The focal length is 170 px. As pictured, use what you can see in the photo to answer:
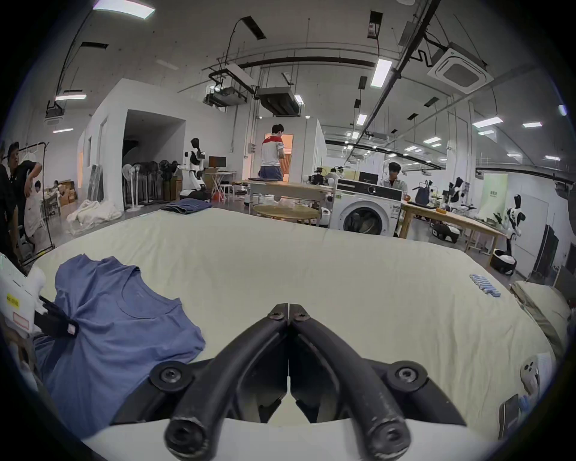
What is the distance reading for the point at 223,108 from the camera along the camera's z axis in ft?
17.094

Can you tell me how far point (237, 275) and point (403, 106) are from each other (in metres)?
9.793

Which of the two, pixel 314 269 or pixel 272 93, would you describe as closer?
pixel 314 269

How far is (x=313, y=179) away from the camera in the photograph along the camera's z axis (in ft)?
9.076

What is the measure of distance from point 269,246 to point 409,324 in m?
0.508

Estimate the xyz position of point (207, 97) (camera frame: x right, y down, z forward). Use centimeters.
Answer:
(-275.4, -454.5, 425.0)

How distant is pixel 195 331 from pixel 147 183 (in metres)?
4.803

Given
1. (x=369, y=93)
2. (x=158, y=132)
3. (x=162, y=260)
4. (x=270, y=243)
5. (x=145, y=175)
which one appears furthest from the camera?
(x=369, y=93)

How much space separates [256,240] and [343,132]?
31.045 ft

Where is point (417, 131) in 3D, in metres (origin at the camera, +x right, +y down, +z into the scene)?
(6.654, -5.076, 6.142)

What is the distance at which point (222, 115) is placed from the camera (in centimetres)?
501.2

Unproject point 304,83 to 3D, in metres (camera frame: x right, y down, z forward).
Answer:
(0.740, -6.513, 5.694)

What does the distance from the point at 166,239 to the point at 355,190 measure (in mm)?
1329

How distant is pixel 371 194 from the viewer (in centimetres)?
128.9

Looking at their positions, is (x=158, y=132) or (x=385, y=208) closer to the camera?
(x=385, y=208)

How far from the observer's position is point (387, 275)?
48.9 centimetres

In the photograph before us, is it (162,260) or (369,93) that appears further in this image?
(369,93)

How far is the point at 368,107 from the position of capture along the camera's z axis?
262.91 inches

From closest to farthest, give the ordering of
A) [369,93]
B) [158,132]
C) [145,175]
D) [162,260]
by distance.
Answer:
[162,260] < [145,175] < [158,132] < [369,93]

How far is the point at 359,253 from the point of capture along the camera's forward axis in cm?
64.1

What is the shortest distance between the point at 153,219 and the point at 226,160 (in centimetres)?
548.6

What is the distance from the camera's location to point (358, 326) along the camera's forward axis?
0.298 m

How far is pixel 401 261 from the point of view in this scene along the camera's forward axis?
0.591 meters
